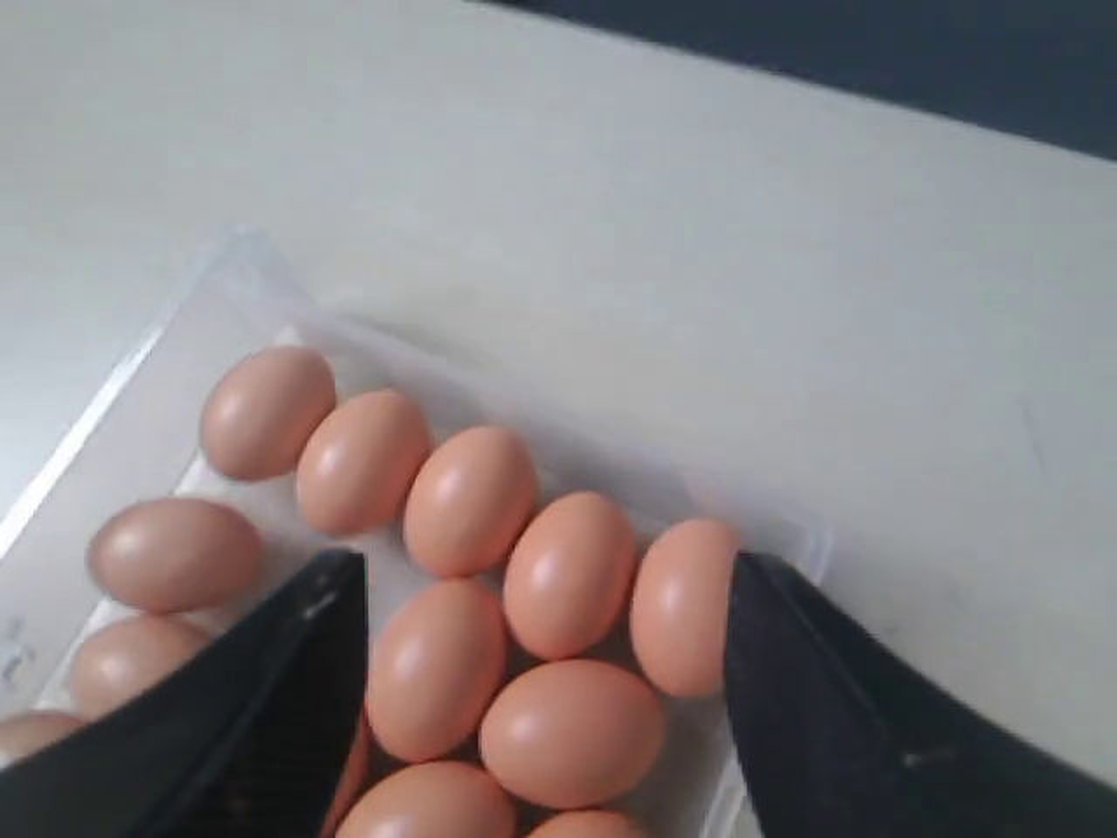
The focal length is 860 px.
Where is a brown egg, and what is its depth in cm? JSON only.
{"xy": [571, 734], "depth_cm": 24.7}
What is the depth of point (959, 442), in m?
0.322
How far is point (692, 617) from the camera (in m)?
0.265
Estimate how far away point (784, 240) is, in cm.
36.6
